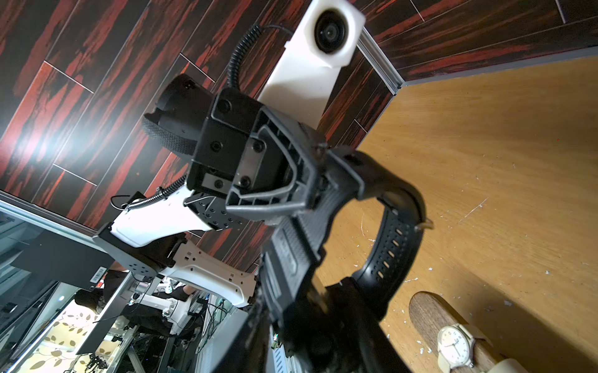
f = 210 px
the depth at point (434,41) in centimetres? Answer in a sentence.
The estimated depth of point (434,41) from the camera is 54.7 cm.
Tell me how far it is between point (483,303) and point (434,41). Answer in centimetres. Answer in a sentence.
The estimated distance from point (434,41) to point (483,303) is 57.5 cm.
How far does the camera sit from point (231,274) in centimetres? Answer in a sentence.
The scene depth at point (231,274) is 46.8 cm.
